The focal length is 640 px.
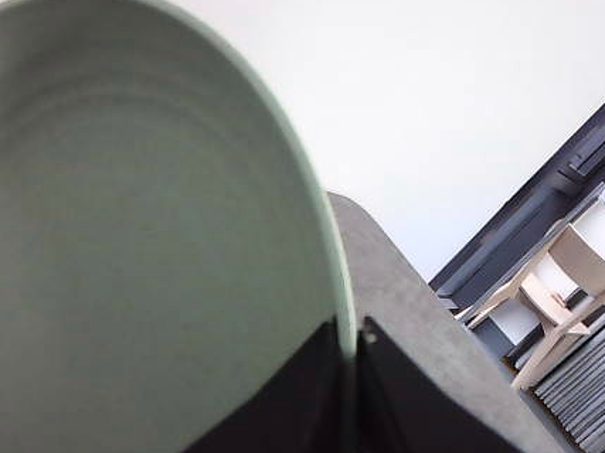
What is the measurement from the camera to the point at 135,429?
0.583 feet

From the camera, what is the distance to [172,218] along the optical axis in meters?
0.17

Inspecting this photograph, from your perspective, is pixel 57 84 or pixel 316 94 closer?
pixel 57 84

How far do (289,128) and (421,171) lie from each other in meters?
1.07

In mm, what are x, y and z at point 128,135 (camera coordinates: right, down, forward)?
(-47, -25, 178)

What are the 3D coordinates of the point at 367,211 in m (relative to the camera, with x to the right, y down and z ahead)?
(0.120, -0.028, 1.181)

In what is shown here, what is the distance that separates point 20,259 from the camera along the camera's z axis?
0.19m

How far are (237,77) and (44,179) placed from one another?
0.228ft

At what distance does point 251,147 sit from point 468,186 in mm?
1233

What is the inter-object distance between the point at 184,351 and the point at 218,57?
3.00 inches

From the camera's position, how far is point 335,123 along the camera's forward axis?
0.96m

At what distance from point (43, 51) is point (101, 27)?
0.02m

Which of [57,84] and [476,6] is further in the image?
[476,6]

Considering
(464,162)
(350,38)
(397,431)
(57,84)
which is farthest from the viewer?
(464,162)

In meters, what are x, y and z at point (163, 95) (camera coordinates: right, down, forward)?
(-0.036, -0.035, 0.172)

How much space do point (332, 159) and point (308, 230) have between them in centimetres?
87.1

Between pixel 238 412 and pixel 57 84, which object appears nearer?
pixel 238 412

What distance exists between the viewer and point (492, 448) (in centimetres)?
8.1

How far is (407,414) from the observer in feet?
0.30

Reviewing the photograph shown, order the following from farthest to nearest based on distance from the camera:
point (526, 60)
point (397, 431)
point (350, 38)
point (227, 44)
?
point (526, 60), point (350, 38), point (227, 44), point (397, 431)

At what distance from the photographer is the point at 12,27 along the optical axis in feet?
0.56

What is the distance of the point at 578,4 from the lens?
110.3 centimetres

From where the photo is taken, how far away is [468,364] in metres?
0.93
